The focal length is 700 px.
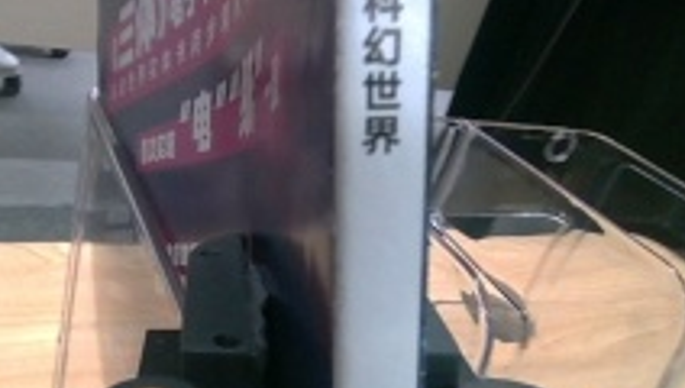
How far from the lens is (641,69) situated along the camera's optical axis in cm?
156.2

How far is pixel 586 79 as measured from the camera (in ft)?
5.107

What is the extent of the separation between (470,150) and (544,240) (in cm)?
5.4

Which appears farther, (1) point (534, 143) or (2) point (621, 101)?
(2) point (621, 101)

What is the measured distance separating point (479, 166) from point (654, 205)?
0.074 m

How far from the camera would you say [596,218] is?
0.309 metres

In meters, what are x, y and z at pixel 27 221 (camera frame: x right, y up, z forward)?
(-0.637, -0.052, 1.341)

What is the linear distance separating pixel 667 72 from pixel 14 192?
4.425ft

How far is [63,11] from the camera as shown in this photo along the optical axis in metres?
1.299

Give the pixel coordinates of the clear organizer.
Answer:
(663, 337)

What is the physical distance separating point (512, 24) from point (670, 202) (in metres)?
1.270

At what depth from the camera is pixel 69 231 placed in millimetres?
1363

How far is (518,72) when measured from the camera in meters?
1.534

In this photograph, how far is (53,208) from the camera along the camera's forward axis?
140.5cm

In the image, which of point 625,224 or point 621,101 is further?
point 621,101

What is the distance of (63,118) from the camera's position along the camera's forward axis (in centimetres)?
174.9

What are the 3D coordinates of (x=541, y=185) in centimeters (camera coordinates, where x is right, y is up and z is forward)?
(7.8, 0.2, 30.3)

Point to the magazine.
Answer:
[340,192]
